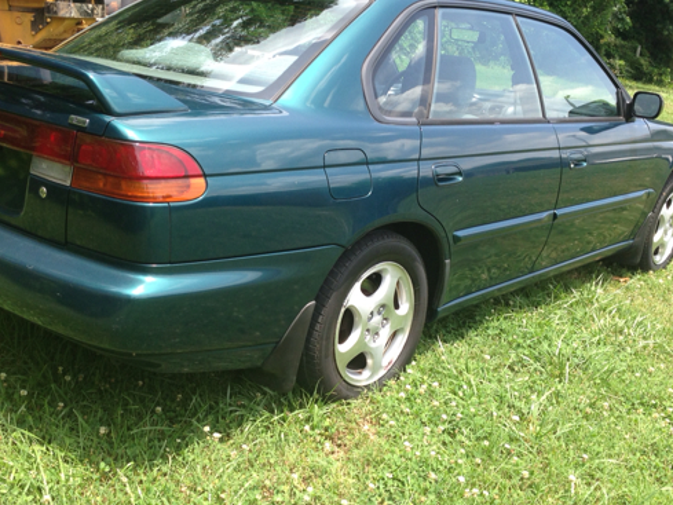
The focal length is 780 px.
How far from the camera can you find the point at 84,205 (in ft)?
7.20

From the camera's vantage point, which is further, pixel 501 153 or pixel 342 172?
pixel 501 153

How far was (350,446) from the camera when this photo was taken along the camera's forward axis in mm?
2792

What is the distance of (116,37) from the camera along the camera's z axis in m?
3.21

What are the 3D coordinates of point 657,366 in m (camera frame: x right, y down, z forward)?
(1.51, 0.54, 3.77)

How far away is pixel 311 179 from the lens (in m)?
2.50

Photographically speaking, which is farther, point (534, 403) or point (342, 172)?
point (534, 403)

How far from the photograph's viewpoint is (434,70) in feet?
10.4

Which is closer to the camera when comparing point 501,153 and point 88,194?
point 88,194

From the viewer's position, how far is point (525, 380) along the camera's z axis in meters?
3.42

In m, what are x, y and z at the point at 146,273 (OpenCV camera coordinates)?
(-0.53, 0.06, 2.16)

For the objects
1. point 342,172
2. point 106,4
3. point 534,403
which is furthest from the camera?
point 106,4

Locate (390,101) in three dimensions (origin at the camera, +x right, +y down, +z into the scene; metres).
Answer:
(0.20, -0.56, 2.92)

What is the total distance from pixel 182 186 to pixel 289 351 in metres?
0.74

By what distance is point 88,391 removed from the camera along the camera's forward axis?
9.25 feet

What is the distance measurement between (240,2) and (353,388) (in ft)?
5.21

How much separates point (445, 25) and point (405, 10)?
292mm

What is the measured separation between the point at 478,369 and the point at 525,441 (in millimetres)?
500

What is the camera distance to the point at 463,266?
3.35m

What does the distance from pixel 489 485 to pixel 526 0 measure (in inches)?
960

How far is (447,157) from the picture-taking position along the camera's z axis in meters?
3.09

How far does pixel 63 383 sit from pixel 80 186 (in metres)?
0.95

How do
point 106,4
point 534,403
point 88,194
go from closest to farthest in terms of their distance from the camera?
1. point 88,194
2. point 534,403
3. point 106,4
